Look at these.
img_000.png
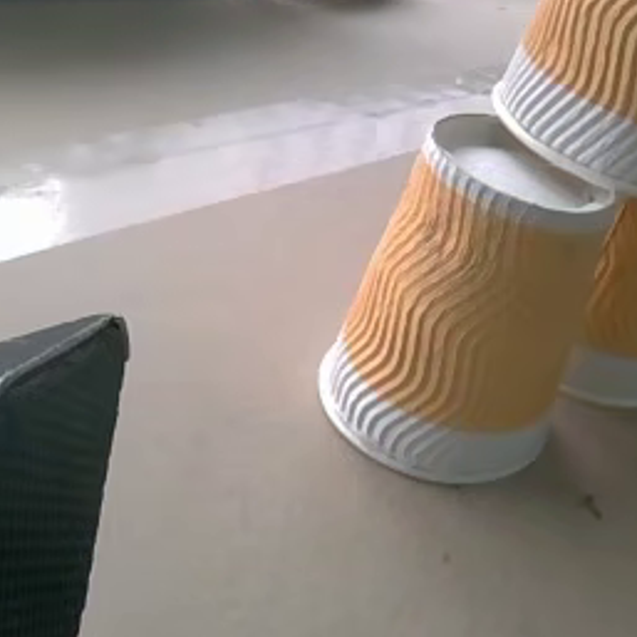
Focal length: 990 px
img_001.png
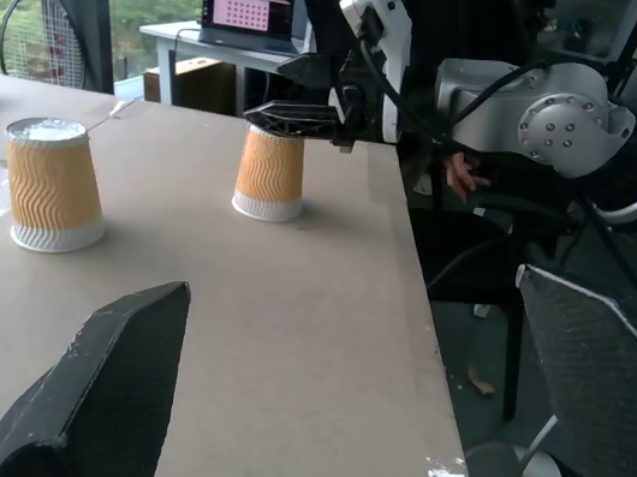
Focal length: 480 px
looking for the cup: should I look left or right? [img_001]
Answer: left
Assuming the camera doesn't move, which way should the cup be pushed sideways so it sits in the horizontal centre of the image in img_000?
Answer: left
